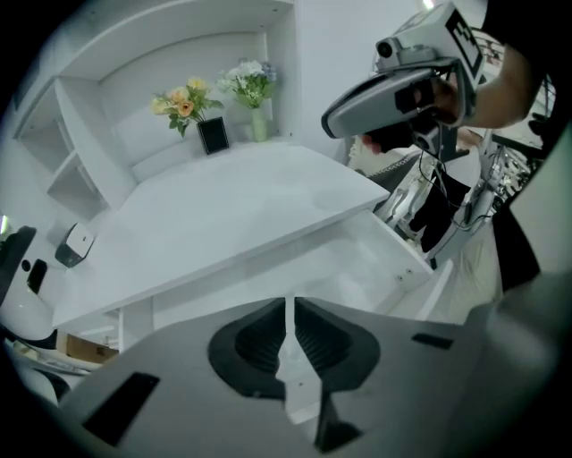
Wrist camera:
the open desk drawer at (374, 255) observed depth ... 29.2 cm
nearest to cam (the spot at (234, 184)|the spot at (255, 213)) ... the spot at (255, 213)
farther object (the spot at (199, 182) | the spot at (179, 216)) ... the spot at (199, 182)
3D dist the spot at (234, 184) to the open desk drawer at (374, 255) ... 36.5 cm
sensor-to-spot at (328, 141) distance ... 74.9 cm
